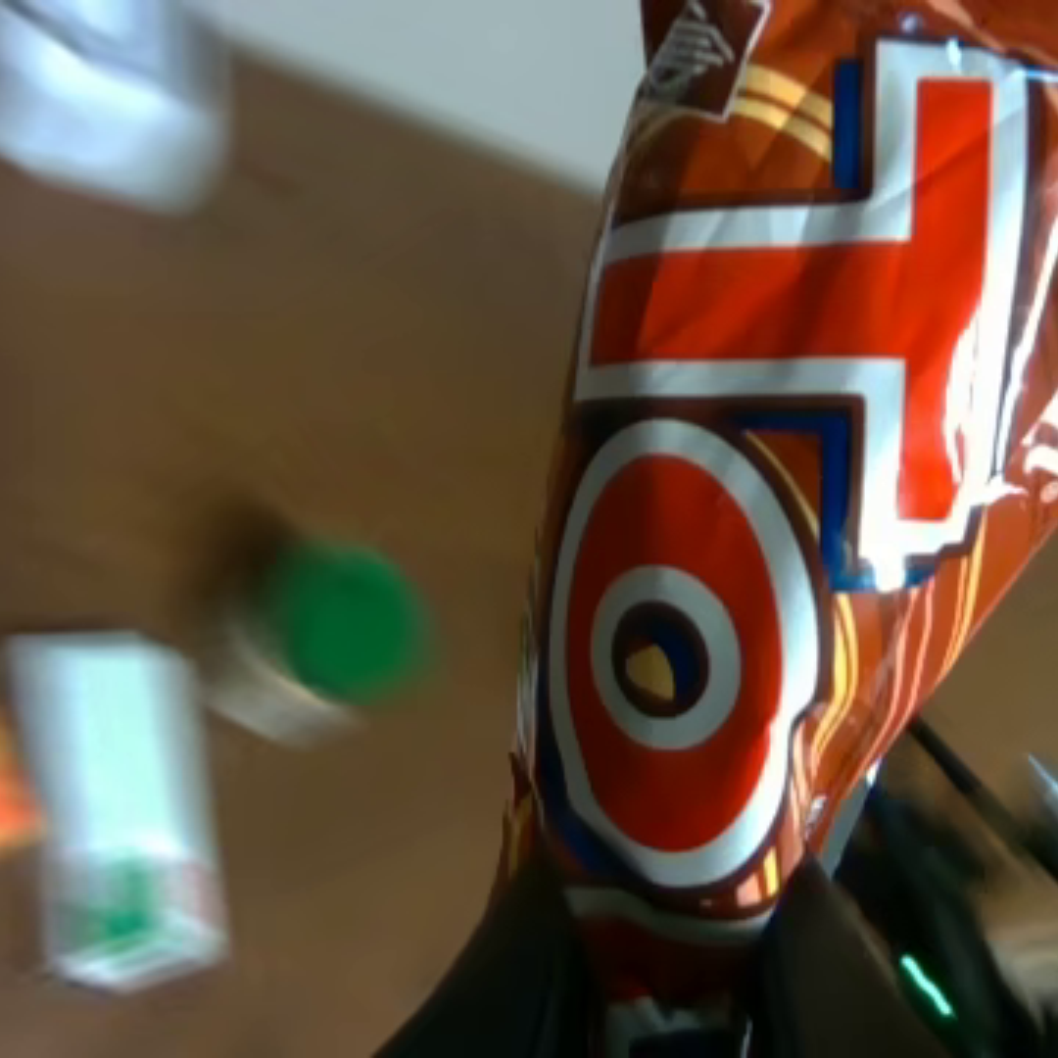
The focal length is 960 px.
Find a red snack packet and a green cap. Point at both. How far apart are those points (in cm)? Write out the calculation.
Red snack packet: at (941, 195), depth ≈ 7.7 cm
Green cap: at (342, 612), depth ≈ 41.2 cm
Difference in the image plane ≈ 17.2 cm
Depth difference = 41.2 - 7.7 = 33.5 cm
Distance = sqrt(difference in the image plane^2 + depth difference^2) = sqrt(17.2^2 + 33.5^2) = 37.7 cm
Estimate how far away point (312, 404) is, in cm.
54.4
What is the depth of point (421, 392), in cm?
61.7
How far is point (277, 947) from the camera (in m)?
0.422
